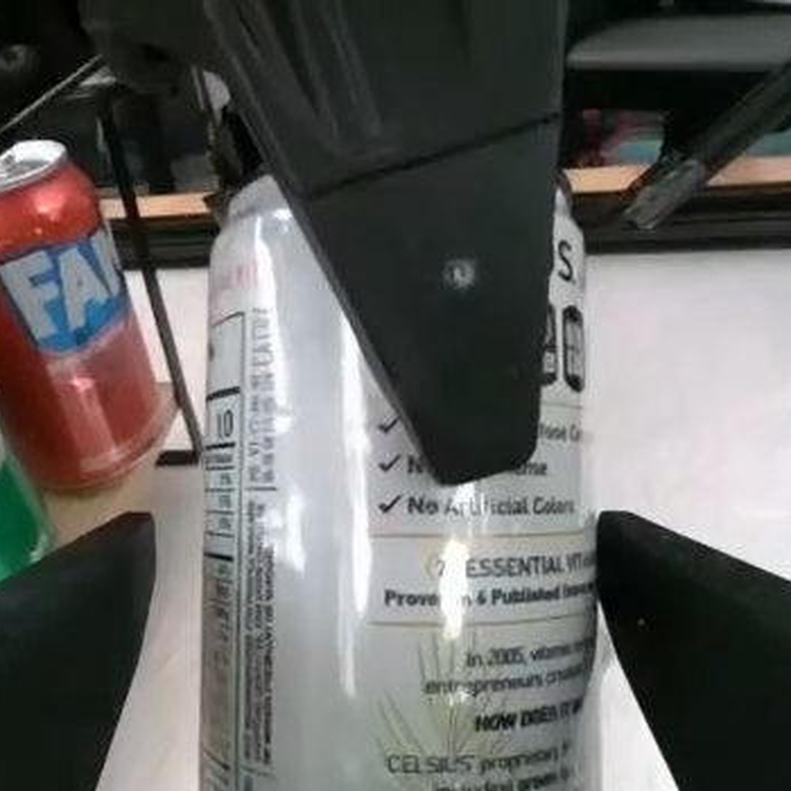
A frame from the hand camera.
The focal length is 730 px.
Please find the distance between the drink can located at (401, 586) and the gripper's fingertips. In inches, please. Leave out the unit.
0.9
